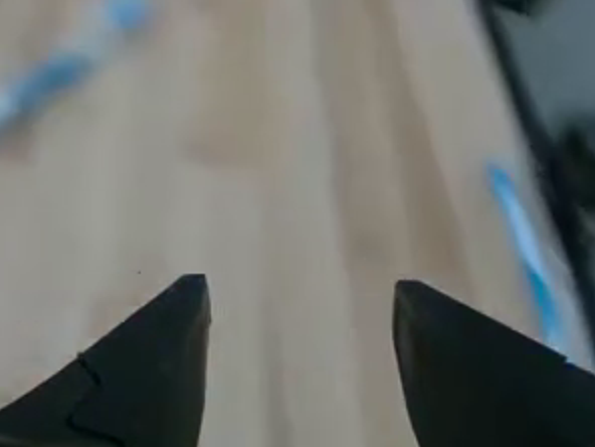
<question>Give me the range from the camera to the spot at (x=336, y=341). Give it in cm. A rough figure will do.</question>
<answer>34 cm</answer>
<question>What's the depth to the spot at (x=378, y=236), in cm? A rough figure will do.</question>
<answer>38 cm</answer>
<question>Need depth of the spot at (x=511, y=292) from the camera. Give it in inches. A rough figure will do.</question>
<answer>15 in</answer>
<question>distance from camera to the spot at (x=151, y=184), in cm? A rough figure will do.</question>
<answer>36 cm</answer>
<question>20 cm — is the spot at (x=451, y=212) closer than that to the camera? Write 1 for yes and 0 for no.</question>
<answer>0</answer>
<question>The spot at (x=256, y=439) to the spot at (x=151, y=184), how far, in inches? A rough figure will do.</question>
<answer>6 in</answer>
